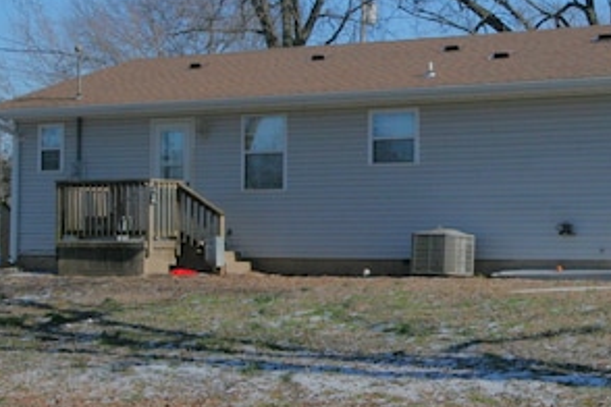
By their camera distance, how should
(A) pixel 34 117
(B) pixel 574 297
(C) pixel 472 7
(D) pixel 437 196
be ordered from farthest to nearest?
(C) pixel 472 7
(A) pixel 34 117
(D) pixel 437 196
(B) pixel 574 297

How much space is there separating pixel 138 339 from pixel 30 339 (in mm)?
1107

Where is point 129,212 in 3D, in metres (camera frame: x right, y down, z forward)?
(-2.60, 0.13, 17.23)

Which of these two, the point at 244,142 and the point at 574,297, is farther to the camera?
the point at 244,142

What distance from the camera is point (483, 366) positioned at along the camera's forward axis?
8.46m

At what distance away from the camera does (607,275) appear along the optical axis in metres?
14.7

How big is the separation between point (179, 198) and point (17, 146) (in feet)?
13.9

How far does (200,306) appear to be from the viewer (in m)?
12.5

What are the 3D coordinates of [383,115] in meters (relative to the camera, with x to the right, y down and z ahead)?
(1.17, -1.33, 16.98)

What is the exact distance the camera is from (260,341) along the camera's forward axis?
10261 millimetres

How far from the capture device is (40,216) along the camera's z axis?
785 inches

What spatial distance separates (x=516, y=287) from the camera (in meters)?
13.9

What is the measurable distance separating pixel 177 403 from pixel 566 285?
25.7 feet

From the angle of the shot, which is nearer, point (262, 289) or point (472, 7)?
point (262, 289)

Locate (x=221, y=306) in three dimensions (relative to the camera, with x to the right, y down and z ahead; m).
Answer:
(-0.90, 1.11, 12.46)

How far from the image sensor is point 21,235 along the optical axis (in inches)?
793

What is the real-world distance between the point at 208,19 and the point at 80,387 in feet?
83.4

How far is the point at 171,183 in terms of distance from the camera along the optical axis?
17.4 metres

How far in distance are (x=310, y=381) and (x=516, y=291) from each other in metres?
5.60

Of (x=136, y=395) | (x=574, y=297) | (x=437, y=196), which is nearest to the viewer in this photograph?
(x=136, y=395)

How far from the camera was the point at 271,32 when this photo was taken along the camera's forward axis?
101ft

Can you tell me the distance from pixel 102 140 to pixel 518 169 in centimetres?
728

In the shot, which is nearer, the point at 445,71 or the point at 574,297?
the point at 574,297
